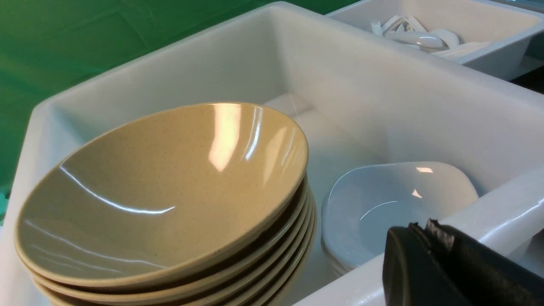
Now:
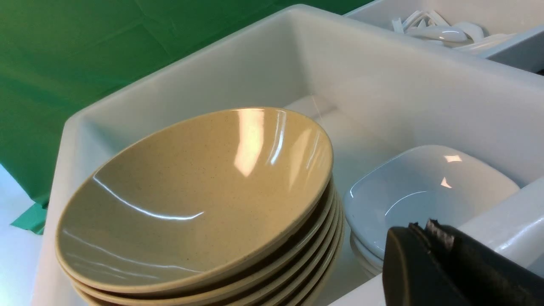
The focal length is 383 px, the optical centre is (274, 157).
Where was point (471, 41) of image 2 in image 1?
[446, 47]
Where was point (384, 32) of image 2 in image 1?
[365, 34]
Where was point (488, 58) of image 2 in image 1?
[464, 64]
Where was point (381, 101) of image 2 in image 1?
[358, 103]
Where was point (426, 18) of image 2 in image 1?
[405, 23]
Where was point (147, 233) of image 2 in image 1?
[114, 226]
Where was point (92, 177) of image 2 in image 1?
[58, 166]
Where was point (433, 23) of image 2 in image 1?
[411, 28]
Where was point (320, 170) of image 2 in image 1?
[294, 168]
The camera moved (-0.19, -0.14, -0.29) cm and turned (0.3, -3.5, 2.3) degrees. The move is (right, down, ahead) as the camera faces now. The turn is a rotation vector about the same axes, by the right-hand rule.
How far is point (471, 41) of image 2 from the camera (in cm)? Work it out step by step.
Same point in image 1: (446, 47)
Lens distortion: small
With the camera's turn undone = (446, 47) rotated by (-0.3, 3.5, -2.3) degrees = (470, 38)
Shift in y = 38 - 41 = -3 px, too small to triangulate
Depth: about 57.0 cm
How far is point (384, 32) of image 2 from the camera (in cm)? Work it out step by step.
Same point in image 1: (365, 34)
Lens distortion: small
With the camera's turn undone = (365, 34) rotated by (-0.3, 3.5, -2.3) degrees = (385, 30)
Shift in y = 30 - 32 = -2 px, too small to triangulate
Depth: about 44.3 cm
